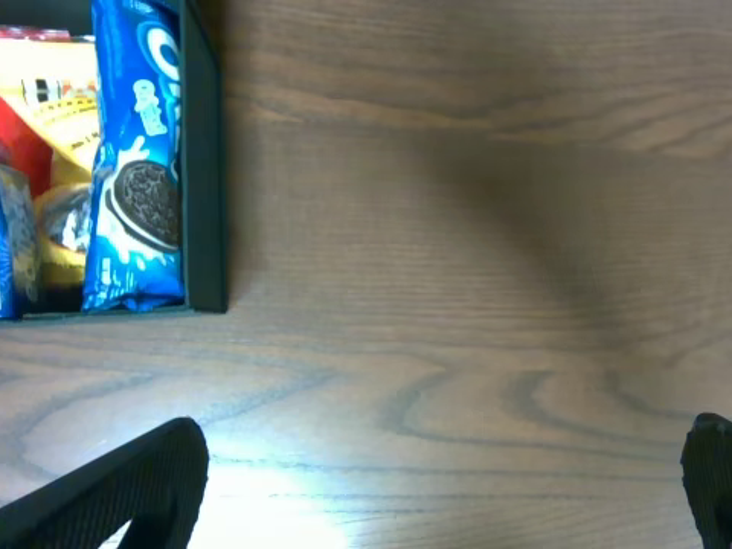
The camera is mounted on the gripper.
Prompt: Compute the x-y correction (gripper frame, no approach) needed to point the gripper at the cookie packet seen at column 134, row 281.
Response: left by 5.8 in; down by 1.2 in

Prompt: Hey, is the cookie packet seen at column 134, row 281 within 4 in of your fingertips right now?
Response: no

